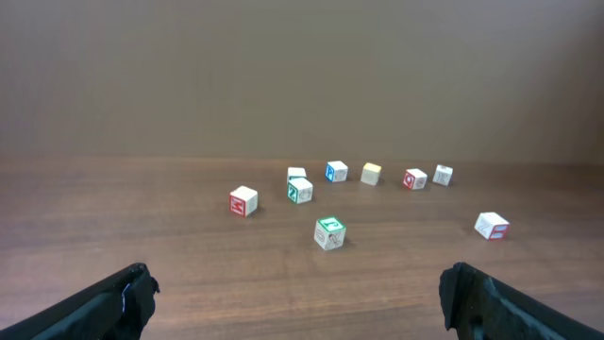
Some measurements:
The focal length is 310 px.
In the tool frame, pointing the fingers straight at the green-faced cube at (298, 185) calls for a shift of 7 mm left and 166 mm down.
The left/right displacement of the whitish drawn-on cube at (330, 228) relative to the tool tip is 37 mm right.
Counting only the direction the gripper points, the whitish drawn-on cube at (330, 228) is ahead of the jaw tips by 256 mm.
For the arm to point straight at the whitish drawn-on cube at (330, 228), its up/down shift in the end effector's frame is 171 mm down.
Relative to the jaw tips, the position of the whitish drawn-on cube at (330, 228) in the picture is higher.
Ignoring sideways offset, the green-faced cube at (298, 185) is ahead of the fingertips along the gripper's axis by 361 mm.
